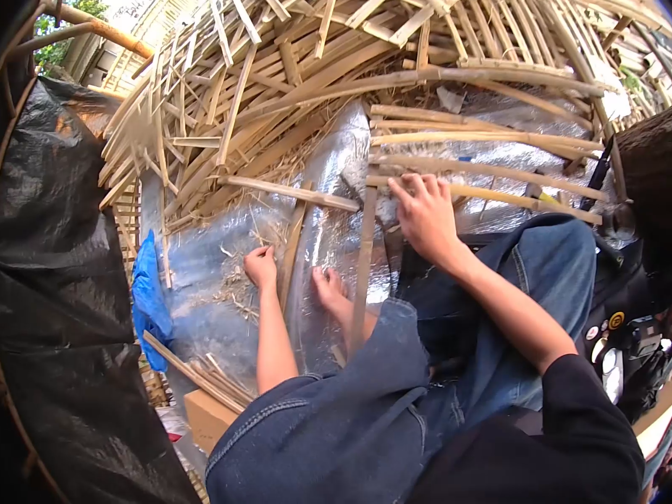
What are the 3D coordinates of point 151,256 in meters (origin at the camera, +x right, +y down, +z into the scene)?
(-0.746, 0.023, 0.843)

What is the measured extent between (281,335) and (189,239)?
577 mm

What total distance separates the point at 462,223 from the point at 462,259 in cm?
16.8

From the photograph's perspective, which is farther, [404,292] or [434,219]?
[404,292]

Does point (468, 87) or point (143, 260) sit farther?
point (143, 260)

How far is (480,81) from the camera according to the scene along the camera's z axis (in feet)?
1.181

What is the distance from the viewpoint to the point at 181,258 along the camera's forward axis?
826 millimetres

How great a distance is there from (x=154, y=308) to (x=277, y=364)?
65.5 centimetres

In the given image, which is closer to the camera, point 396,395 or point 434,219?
point 396,395

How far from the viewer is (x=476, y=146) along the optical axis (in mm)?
461

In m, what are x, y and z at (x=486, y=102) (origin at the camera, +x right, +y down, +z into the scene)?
(0.354, -0.357, 0.459)

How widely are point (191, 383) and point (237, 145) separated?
0.896 metres

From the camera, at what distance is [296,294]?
22.67 inches

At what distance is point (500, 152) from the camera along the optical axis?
17.16 inches

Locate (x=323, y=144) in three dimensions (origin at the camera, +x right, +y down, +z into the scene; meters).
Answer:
(-0.034, -0.267, 0.604)

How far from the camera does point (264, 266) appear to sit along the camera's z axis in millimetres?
554

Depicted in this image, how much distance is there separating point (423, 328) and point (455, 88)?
1.857ft

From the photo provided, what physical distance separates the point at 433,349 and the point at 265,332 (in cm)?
32.5

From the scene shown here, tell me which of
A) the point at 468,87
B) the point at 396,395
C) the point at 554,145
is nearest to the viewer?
the point at 396,395

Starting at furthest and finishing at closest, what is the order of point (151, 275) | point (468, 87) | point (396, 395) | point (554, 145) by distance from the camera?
1. point (151, 275)
2. point (468, 87)
3. point (554, 145)
4. point (396, 395)

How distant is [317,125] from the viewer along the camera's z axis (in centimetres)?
61.2

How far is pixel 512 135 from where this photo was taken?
1.187 feet

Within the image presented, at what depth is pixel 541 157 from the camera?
15.45 inches
